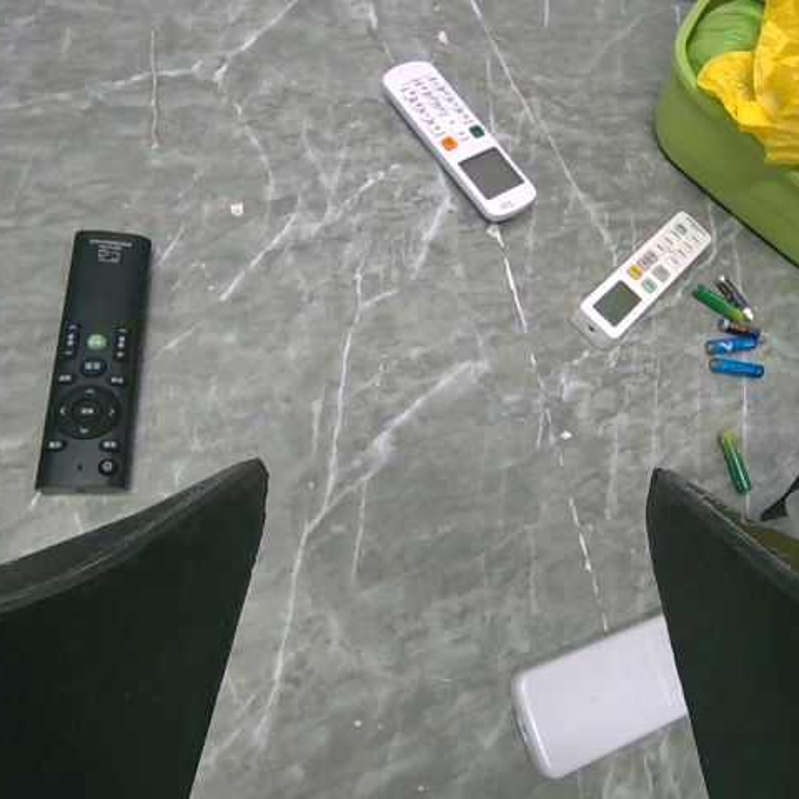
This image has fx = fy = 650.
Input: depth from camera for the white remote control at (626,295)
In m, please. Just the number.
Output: 0.465
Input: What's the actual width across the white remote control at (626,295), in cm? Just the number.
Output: 3.5
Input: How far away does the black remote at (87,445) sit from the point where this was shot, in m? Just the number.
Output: 0.326
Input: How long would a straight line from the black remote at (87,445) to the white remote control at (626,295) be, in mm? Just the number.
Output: 347
